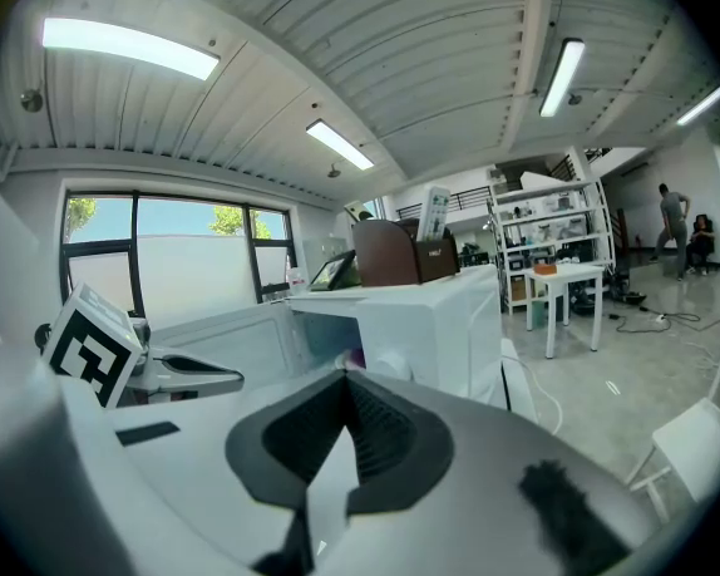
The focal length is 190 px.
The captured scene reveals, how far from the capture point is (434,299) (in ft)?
0.54

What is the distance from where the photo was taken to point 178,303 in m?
1.65

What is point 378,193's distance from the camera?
10.717ft

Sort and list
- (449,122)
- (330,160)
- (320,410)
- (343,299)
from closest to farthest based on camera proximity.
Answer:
(320,410)
(343,299)
(449,122)
(330,160)

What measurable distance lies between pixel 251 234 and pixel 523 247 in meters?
4.21

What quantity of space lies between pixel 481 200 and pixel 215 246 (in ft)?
15.69

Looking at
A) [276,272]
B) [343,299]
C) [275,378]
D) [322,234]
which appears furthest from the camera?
[322,234]

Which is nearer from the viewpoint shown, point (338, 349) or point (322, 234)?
point (338, 349)

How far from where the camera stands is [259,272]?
8.436 feet

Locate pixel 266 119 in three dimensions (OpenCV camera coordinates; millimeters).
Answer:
(-913, -1673, 1347)

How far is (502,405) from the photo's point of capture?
278 millimetres

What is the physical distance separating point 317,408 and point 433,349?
0.12 metres

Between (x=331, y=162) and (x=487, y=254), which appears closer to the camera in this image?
(x=331, y=162)

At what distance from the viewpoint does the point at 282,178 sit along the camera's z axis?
8.237 ft

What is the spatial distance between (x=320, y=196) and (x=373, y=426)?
12.769 feet

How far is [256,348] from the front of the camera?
0.41 m

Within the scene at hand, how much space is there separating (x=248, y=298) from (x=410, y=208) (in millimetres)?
3878

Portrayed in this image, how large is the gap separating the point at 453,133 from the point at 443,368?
3.10 metres

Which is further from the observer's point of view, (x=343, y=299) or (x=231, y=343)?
(x=231, y=343)

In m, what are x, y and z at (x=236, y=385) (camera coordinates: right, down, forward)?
(-0.135, 0.111, 0.173)

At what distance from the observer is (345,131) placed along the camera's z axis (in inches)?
70.88

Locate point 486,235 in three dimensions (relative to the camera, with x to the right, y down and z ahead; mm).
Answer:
(2635, -1063, 3470)

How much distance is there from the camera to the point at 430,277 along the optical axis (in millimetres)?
250
